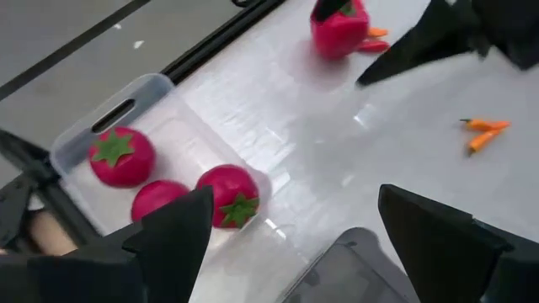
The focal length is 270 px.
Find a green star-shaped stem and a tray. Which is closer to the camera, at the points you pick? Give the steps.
Green star-shaped stem: pixel (113, 147), depth ≈ 28.1 cm
Tray: pixel (191, 150), depth ≈ 35.4 cm
Depths: 28.1 < 35.4
Answer: green star-shaped stem
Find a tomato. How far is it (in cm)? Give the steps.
Pixel: (237, 202)
Opposite edges: (217, 166), (243, 224)
Apparent size = √((243 - 217)² + (224 - 166)²) = 64 px
Physical size ≈ 6.5 cm
Distance = focal length · physical size / apparent size = 270 · 6.5 / 64 = 27.4 cm
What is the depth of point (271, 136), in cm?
36.2
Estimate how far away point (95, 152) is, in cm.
27.9
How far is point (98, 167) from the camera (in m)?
0.276
